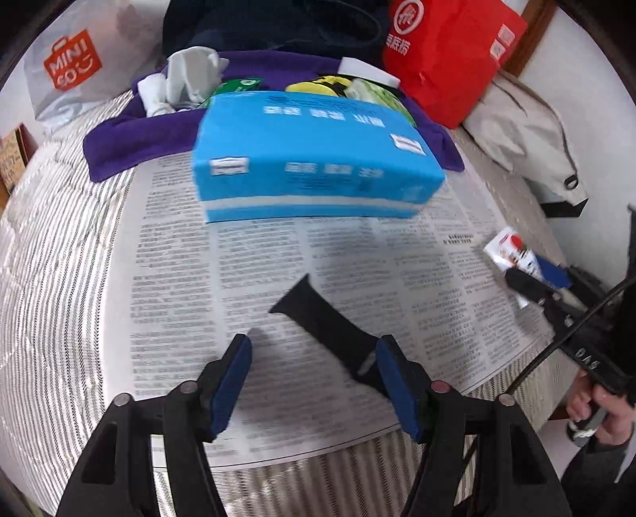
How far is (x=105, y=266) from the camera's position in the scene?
0.12m

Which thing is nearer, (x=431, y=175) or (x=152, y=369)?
(x=152, y=369)

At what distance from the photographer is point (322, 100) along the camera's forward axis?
0.14m

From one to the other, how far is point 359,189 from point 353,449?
152 millimetres

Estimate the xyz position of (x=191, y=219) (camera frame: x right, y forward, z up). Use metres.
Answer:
(-0.083, 0.147, 0.038)

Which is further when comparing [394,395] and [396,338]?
[396,338]

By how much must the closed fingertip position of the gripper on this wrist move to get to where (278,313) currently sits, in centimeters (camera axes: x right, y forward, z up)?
(-1.9, 0.1, 1.4)

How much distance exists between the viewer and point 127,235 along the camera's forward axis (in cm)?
13.2

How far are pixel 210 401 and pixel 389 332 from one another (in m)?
0.11

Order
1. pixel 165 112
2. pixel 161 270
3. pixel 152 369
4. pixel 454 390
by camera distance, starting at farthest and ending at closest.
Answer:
pixel 165 112 → pixel 161 270 → pixel 152 369 → pixel 454 390

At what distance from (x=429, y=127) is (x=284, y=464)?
319mm

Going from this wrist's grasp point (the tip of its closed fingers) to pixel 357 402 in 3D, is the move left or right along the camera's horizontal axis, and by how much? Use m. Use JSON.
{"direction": "right", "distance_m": 0.024}

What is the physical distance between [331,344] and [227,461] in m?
0.09

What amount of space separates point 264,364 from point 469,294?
0.16 m

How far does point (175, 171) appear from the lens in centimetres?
16.2

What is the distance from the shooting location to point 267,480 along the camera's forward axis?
0.09 meters

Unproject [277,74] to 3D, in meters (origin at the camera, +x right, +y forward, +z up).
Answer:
(-0.052, 0.255, 0.285)

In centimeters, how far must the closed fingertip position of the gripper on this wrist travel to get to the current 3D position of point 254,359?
3.4

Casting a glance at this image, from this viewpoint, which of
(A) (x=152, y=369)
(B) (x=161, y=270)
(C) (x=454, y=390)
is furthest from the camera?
(B) (x=161, y=270)

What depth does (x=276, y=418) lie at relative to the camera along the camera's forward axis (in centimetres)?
10.7

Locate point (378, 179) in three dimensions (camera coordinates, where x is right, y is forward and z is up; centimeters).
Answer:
(3.8, 13.4, 5.7)

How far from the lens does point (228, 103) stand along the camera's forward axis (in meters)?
0.12

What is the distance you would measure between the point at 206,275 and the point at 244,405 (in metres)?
0.07

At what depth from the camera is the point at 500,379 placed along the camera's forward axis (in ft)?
0.47

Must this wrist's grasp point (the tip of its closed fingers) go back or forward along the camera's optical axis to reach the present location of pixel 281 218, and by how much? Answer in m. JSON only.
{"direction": "forward", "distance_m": 0.029}

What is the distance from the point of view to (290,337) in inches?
5.01
